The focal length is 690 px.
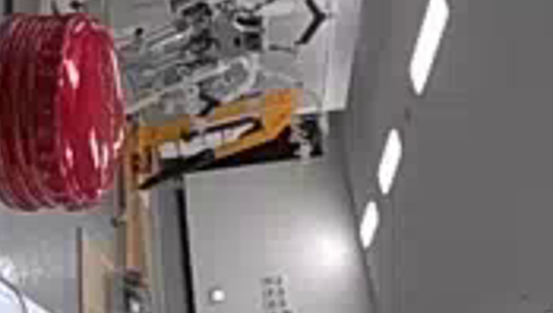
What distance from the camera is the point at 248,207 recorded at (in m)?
7.902

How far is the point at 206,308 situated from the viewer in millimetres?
7583

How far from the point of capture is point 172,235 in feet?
25.121

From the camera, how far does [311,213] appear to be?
26.163ft

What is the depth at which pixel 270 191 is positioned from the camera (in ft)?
26.169

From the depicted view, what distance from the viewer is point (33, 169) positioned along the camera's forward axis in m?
0.114

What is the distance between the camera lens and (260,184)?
7.966 m

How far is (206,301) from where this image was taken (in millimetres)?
7608
